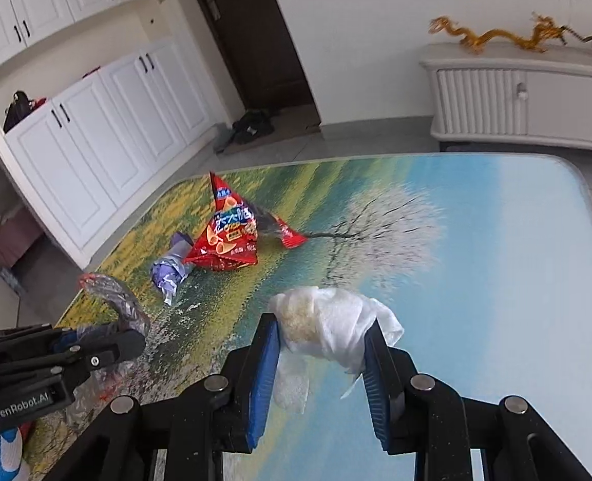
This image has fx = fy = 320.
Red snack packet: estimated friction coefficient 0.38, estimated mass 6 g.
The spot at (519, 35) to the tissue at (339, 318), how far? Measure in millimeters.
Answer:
1256 millimetres
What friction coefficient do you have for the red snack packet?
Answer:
0.38
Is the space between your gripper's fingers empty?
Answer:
No, it isn't.
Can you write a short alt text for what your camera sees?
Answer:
A robot gripper holds a crumpled white tissue above a table with a landscape picture on it and some crumpled wrappers.
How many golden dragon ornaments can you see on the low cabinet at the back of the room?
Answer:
One
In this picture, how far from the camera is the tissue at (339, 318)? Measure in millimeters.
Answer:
110 millimetres
